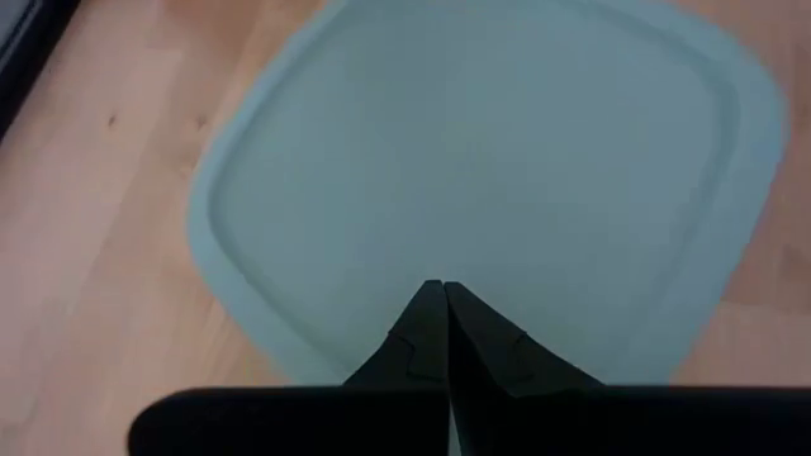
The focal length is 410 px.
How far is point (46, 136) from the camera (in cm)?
27.6
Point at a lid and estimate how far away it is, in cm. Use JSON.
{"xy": [480, 166], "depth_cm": 20.2}
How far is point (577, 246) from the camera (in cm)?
18.2
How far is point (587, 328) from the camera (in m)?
0.17
